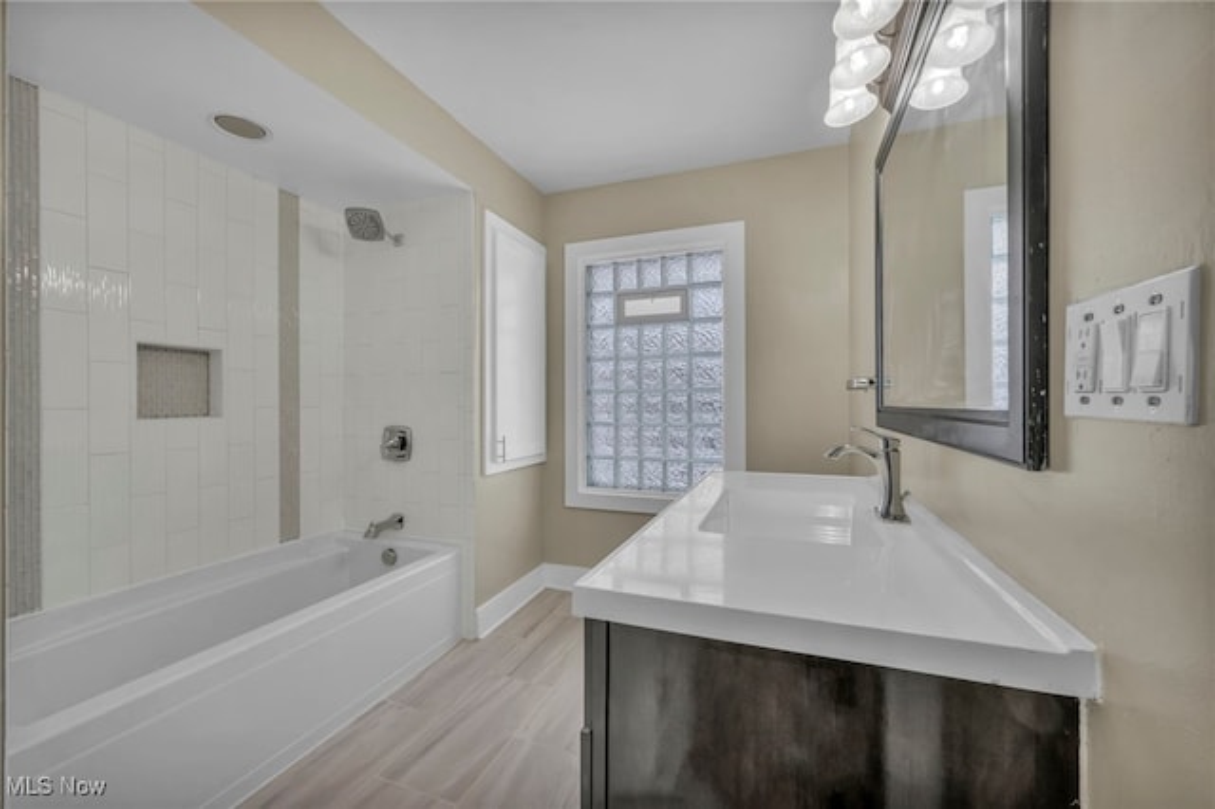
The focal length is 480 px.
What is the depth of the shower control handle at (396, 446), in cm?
242.6
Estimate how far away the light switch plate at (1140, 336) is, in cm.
44.0
